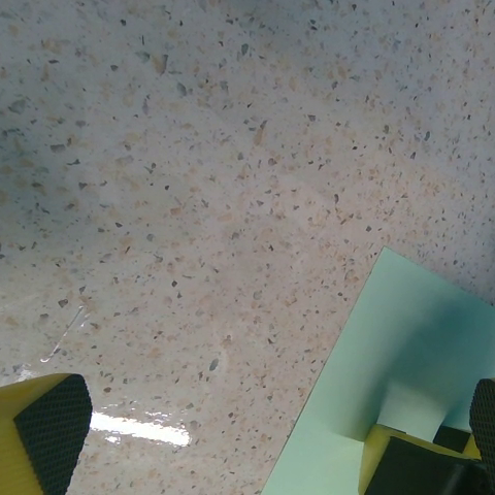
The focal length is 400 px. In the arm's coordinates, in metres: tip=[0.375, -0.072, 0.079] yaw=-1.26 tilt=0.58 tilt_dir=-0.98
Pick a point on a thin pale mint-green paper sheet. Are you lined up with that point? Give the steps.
Thin pale mint-green paper sheet: pixel (417, 342)
Spot straight below the gripper: (182, 289)
Error right in the image ≈ 0.134 m
Error up in the image ≈ -0.064 m
Image right, in the arm's axes = (cos(yaw), sin(yaw)) = (cos(-1.26), sin(-1.26)) = (0.306, -0.952)
Image up, in the arm's axes = (-sin(yaw), cos(yaw)) = (0.952, 0.306)
Move = error right × image right + error up × image up = 0.134 × (0.306, -0.952) + (-0.064) × (0.952, 0.306) = (-0.020, -0.147) m
New position = tip + move = (0.375, -0.072) + (-0.020, -0.147) = (0.355, -0.219) m
Distance to move = √((-0.020)² + (-0.147)²) = 0.148 m
Lined up (within 0.02 m)? 0.148 ≥ 0.02, so no
